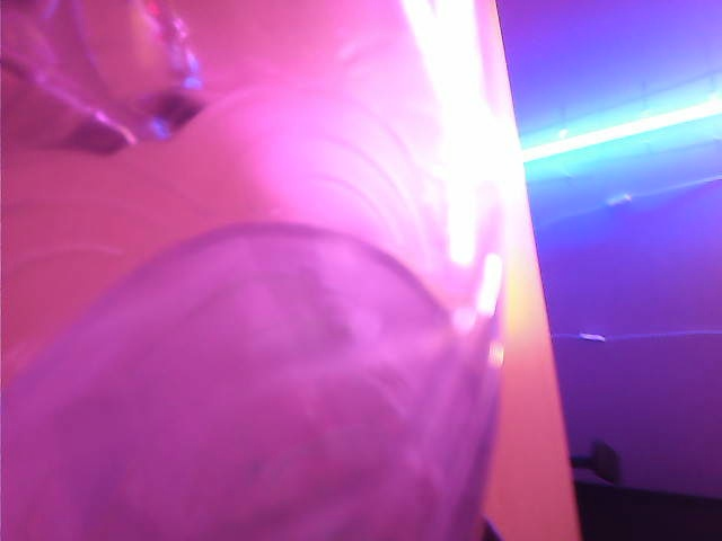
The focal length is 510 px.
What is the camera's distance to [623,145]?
60.49 inches

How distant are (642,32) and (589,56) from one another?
5.87 inches

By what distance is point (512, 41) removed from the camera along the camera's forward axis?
5.512 ft

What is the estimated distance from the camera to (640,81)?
1493 mm

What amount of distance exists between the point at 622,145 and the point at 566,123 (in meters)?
0.177

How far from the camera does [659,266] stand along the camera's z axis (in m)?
1.508

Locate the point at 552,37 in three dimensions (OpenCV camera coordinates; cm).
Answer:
(57.6, -72.2, 161.0)

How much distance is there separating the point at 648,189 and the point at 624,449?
791mm

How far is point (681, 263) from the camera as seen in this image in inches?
58.23

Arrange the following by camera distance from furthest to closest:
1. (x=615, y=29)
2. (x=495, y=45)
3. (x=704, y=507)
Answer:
(x=615, y=29), (x=704, y=507), (x=495, y=45)

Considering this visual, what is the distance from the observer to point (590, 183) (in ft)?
5.220

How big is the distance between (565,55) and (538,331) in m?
1.360

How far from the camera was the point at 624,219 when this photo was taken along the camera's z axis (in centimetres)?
154.9

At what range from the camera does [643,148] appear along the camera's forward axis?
1.511 m

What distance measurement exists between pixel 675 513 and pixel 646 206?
83.8cm

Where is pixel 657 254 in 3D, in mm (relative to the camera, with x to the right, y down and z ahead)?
(847, -43, 1510)

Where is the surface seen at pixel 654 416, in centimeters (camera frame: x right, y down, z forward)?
(85.8, 44.1, 153.9)

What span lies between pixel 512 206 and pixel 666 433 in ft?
4.491

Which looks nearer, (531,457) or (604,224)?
(531,457)

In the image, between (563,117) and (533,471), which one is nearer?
(533,471)

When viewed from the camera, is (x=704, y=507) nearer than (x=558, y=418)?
No

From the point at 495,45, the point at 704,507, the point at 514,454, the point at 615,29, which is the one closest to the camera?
the point at 514,454

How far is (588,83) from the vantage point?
156.5 centimetres
